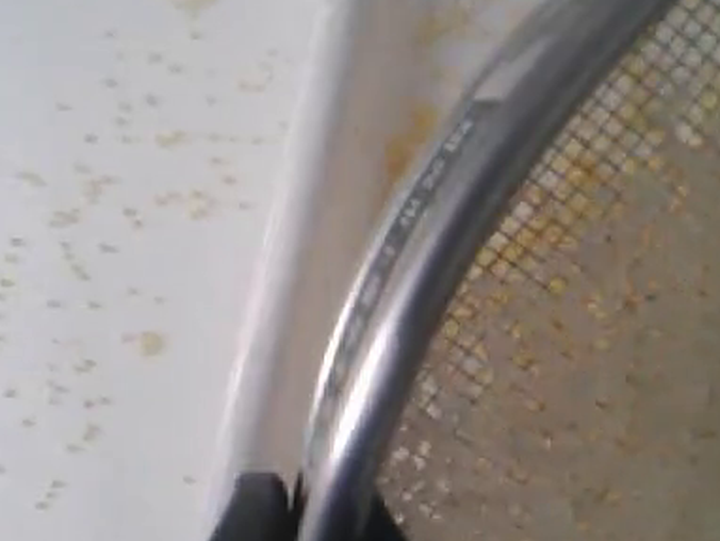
depth reading for the spot at pixel x=172, y=306	180 mm
distance camera to the spot at pixel x=83, y=524	183 mm
the spot at pixel x=117, y=180 vs the spot at pixel x=362, y=474 nearer	the spot at pixel x=362, y=474
the spot at pixel x=66, y=204 camera distance	174 mm
the spot at pixel x=215, y=132 camera range	177 mm
